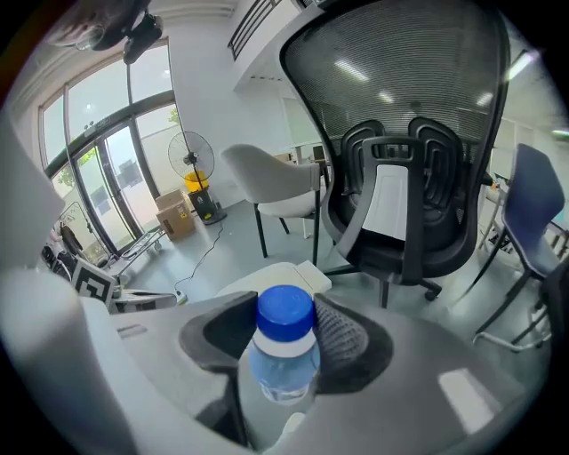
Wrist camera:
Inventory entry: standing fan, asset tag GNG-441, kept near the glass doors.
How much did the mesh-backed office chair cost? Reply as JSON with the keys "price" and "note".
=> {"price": null, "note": "The photo doesn't show what the chair cost."}
I'd like the distance from the camera to the spot at pixel (246,205).
=> 2.410 m
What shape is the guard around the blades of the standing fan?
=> The fan's guard is round.
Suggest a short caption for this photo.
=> Gripper holding a bottle in an office
What distance separates the point at (268,276) from the camera?
=> 0.395 m
Straight-line distance, the spot at pixel (246,205) to the point at (268,276)?
=> 2.194 m
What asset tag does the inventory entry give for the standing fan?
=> The entry gives the standing fan's asset tag as GNG-441.
